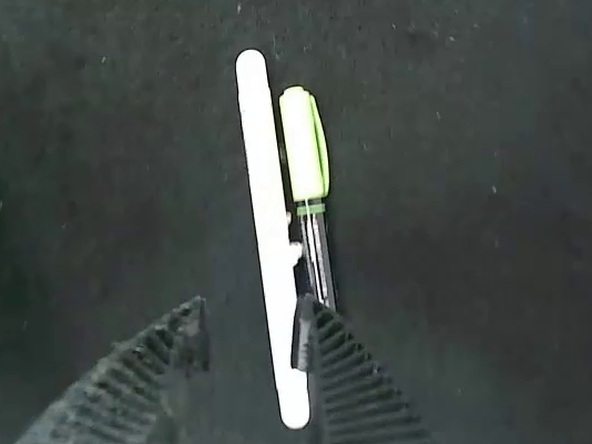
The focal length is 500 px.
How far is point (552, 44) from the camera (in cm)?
21.3
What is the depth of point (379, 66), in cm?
21.2
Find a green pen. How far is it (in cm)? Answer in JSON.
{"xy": [306, 145], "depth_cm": 20.1}
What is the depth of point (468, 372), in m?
0.213
